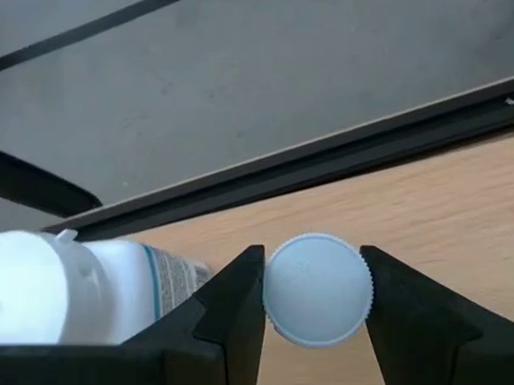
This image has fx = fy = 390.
- Would shifting the larger white bottle located at [42, 294] a little to the right in the picture bring it closer to the small pale blue bottle located at [316, 288] there?
a) yes b) no
- a
- If the larger white bottle located at [42, 294] were pushed straight toward the small pale blue bottle located at [316, 288], which way would it move from the camera's view, right or left?
a) left b) right
- b
